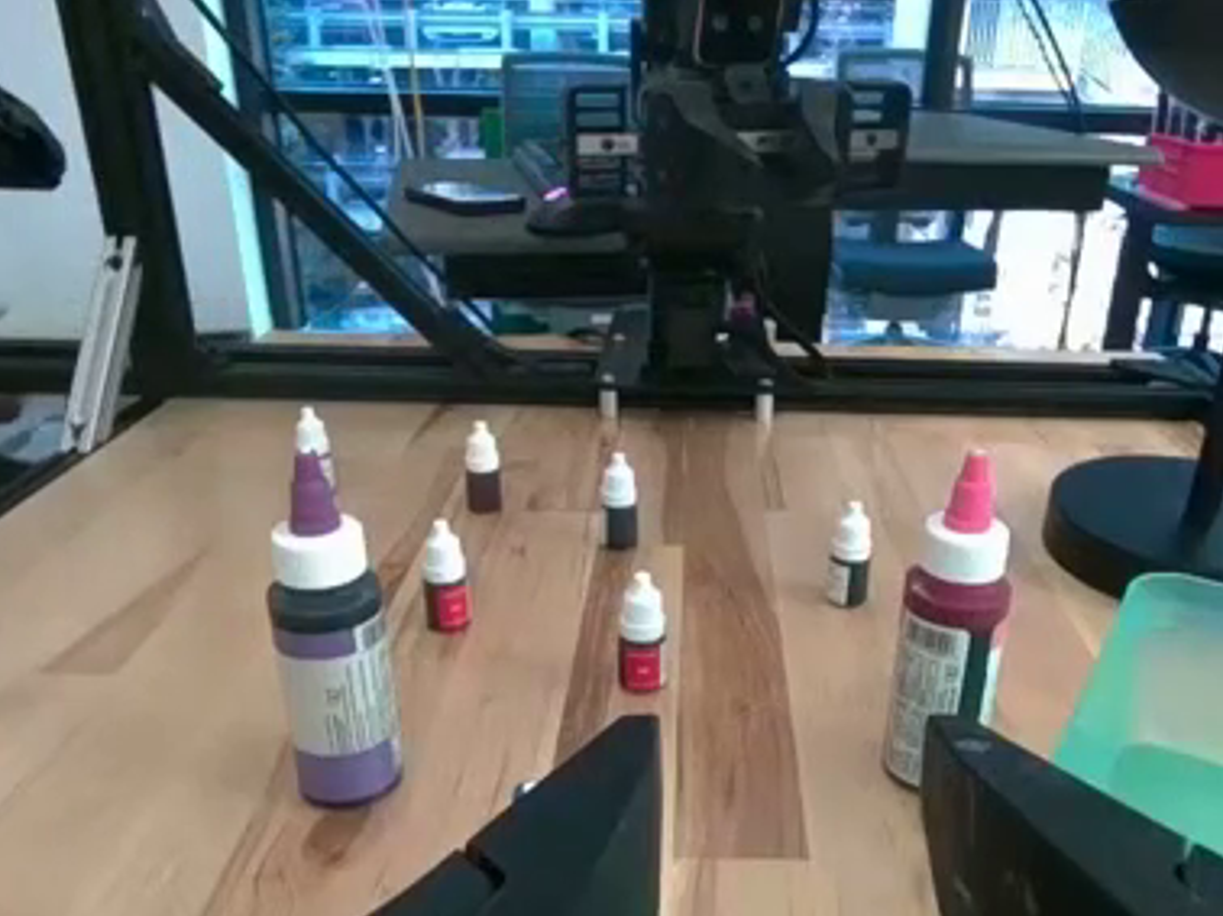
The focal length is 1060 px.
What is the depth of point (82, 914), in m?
0.31
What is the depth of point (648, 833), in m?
0.09
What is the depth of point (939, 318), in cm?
347.3
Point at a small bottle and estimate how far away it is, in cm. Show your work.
Pixel: (444, 551)
Opposite edges: (436, 519), (451, 628)
Apparent size = √((451 - 436)² + (628 - 519)²) = 110 px
True size ≈ 4.7 cm
Distance from the camera = focal length × true size / apparent size = 1060 × 4.7 / 110 = 45.3 cm
